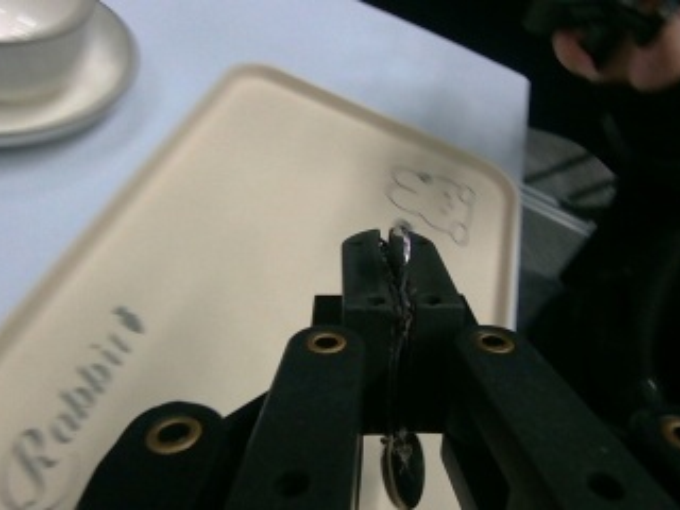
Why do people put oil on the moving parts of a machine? Oil reduces friction, so the parts move smoothly and wear down more slowly.
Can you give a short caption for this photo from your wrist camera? A black gripper reaches over a cream tray on a pale table, with a cup or bowl nearby.
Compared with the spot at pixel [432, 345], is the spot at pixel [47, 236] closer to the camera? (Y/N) N
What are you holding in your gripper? A thin, shiny object with a dark oval end
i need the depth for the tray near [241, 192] about 32.5 cm
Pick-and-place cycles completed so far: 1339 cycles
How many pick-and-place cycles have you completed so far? I have completed 1339 cycles so far.
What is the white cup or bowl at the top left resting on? The white cup or bowl is resting on a saucer.
